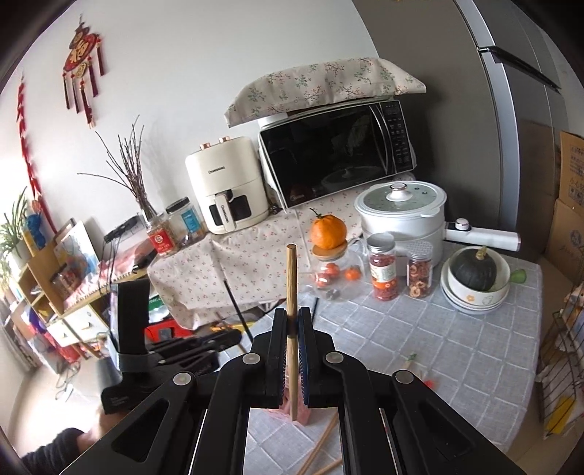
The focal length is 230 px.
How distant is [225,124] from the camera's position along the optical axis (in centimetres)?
77.8

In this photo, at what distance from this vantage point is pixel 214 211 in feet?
2.234

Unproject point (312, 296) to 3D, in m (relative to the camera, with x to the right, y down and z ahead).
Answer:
(0.049, 0.102, 0.573)

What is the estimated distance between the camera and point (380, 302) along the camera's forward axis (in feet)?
1.574

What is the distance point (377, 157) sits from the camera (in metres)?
0.616

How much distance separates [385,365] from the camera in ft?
1.152

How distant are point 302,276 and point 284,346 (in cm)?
68.6

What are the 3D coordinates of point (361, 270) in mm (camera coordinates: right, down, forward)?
(175, 34, 562)

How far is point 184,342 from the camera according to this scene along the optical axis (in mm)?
230

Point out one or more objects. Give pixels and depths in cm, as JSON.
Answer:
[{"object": "pink holder", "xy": [302, 412], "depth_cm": 29.4}]

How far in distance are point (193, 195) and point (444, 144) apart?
0.946m

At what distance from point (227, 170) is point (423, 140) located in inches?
29.45

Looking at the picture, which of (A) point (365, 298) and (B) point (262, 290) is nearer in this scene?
(A) point (365, 298)

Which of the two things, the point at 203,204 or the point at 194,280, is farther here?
the point at 194,280

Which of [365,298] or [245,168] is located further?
[245,168]

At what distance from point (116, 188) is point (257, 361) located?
116.6 centimetres

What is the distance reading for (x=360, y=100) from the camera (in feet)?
1.699

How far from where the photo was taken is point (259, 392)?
0.065 metres
